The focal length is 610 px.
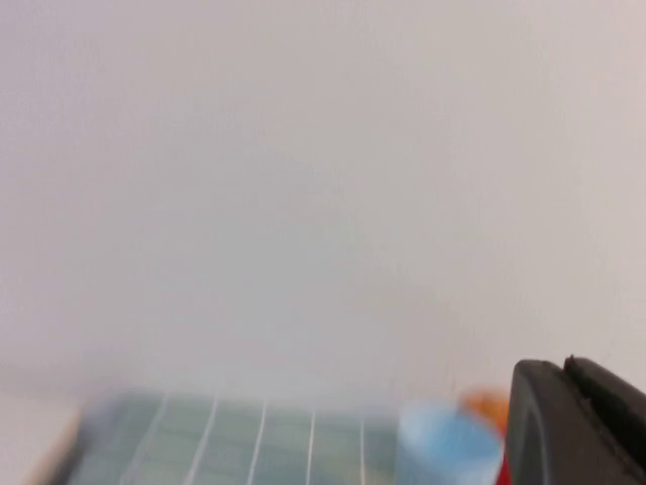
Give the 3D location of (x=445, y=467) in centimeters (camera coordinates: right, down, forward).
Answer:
(8.4, 15.2, 43.0)

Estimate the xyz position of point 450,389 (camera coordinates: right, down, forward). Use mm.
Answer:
(123, 138, 604)

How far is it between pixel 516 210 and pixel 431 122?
0.367 ft

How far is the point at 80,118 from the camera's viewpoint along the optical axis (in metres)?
0.51

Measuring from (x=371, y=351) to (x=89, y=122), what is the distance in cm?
32.3

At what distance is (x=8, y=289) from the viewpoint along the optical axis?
0.55 metres

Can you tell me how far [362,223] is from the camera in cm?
54.7

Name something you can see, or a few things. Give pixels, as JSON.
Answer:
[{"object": "blurred cup", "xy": [443, 444]}]

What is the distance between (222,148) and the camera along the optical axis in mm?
525

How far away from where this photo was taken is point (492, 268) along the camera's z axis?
56.8 centimetres

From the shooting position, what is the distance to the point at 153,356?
576mm

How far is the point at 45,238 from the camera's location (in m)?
0.54

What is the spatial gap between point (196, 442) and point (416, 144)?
315 mm

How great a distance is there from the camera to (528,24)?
1.628ft

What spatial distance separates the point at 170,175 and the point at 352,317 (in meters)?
0.21
